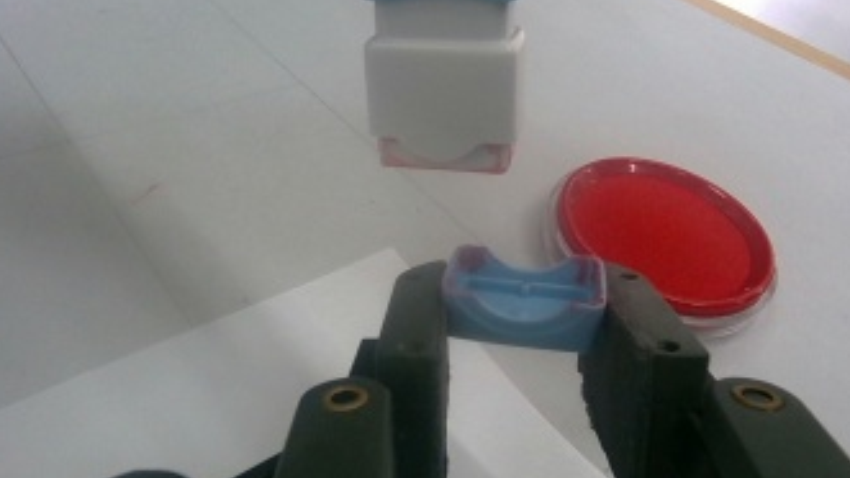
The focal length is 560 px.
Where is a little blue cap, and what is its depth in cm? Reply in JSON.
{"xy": [525, 301], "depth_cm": 7.9}
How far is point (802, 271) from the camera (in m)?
0.21
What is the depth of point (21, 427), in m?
0.13
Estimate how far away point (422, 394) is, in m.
0.06
